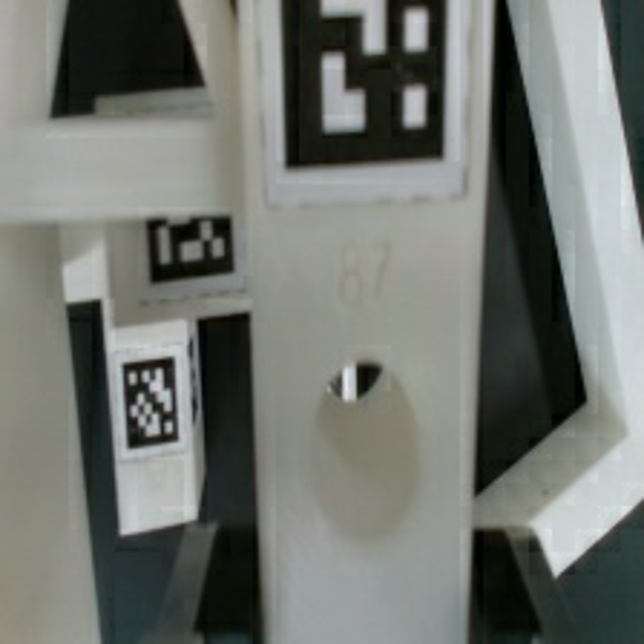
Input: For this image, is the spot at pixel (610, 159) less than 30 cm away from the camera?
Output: Yep.
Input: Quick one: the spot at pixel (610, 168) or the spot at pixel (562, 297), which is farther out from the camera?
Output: The spot at pixel (562, 297).
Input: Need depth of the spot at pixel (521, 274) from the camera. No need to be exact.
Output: Roughly 23 cm.
